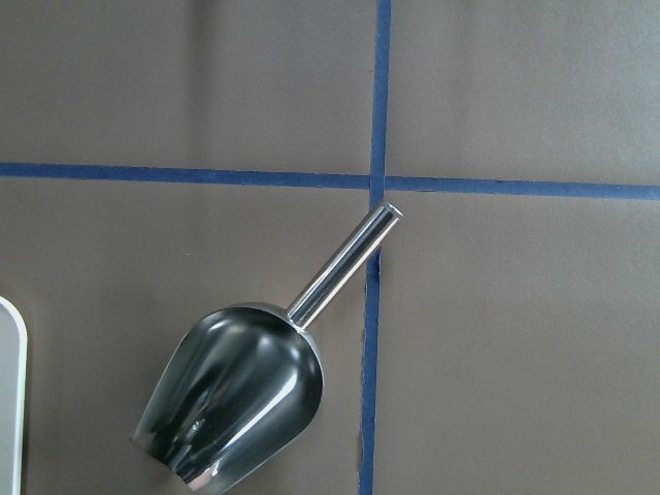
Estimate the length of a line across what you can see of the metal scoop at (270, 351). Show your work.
Real span ≈ 22.9 cm
Edge pixels: (171, 469), (393, 206)
Span in pixels = √((393 - 171)² + (469 - 206)²) = 344 px
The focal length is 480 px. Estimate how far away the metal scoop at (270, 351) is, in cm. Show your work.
Distance = focal length × real span / span in pixels = 480 × 22.9 / 344 = 32.0 cm
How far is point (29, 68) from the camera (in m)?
0.35
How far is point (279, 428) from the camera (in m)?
0.32
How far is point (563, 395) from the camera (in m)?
0.35
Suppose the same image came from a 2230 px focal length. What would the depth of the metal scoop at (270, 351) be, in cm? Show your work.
Distance = focal length × real span / span in pixels = 2230 × 22.9 / 344 = 148.5 cm
